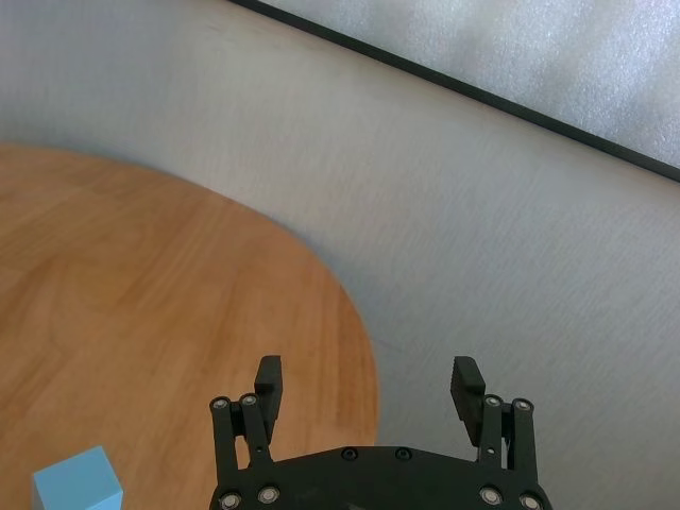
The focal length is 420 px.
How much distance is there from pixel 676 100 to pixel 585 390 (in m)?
0.372

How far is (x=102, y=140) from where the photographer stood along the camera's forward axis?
614 millimetres

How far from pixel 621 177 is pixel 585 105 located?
0.310 feet

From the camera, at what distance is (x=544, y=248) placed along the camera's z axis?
51.0cm

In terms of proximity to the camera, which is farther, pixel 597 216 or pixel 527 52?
pixel 597 216

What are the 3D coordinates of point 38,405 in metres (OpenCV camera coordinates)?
(-0.185, 0.091, 0.255)

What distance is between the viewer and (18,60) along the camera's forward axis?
23.51 inches

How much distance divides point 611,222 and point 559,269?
0.078 meters

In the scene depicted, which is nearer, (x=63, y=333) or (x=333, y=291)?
(x=63, y=333)

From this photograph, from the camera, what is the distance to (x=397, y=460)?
0.106 m

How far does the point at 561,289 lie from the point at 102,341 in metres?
0.504

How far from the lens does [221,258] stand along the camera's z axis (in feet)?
1.504

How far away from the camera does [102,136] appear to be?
2.004ft

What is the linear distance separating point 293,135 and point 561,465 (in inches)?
24.41

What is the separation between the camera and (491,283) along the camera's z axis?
54.5 cm

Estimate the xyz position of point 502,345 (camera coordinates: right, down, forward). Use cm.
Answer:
(22.3, 12.2, 57.5)

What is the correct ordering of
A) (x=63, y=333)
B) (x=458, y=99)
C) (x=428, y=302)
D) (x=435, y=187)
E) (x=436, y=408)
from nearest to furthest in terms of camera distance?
(x=63, y=333), (x=458, y=99), (x=435, y=187), (x=428, y=302), (x=436, y=408)

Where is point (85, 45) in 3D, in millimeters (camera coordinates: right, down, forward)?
(-344, -287, 561)

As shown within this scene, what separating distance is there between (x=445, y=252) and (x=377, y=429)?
11.04 inches

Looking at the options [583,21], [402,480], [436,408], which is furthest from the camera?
[436,408]

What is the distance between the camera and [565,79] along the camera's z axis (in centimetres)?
42.2

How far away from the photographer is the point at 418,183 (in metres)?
0.519
